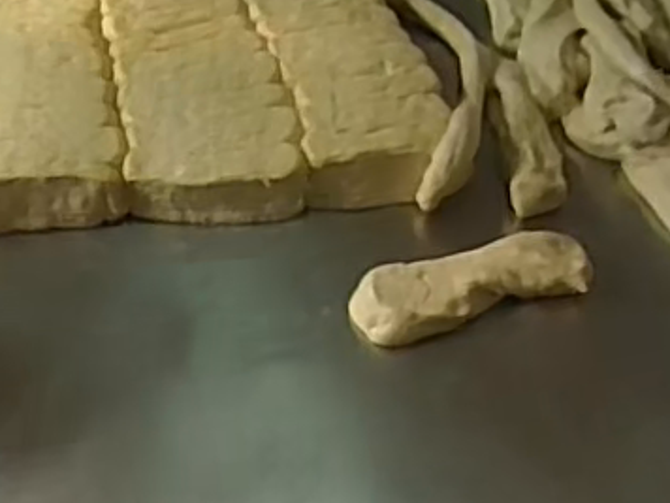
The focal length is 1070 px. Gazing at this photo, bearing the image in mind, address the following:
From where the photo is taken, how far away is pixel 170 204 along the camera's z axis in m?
0.72

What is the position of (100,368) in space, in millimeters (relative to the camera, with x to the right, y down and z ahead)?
(-140, 71, 636)

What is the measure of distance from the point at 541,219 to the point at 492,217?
0.03m

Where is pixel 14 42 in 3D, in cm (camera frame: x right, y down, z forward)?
(-24.4, -16.0, 78.7)

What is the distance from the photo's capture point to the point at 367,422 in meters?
0.63

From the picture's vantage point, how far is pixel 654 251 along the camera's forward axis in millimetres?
736

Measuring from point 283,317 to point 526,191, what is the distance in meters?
0.18

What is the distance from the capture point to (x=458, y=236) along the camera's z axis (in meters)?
0.75

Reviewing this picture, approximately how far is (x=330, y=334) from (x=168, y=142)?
177 millimetres

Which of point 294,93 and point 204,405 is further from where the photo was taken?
point 294,93

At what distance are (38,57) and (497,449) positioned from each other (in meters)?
0.43

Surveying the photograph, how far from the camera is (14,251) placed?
2.357ft

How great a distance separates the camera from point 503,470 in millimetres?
616

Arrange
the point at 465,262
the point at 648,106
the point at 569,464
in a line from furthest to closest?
1. the point at 648,106
2. the point at 465,262
3. the point at 569,464

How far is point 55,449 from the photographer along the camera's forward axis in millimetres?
603

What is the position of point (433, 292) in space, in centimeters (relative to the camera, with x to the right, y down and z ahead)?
(5.8, 2.4, 66.4)

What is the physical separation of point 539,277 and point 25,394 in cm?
31.8

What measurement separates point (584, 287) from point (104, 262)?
30.2cm

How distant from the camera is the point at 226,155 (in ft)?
2.35

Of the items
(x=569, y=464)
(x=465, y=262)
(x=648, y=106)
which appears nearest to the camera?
(x=569, y=464)

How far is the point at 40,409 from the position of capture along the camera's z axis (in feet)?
2.03

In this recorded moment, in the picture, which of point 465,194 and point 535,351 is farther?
point 465,194

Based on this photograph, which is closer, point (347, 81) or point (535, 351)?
point (535, 351)
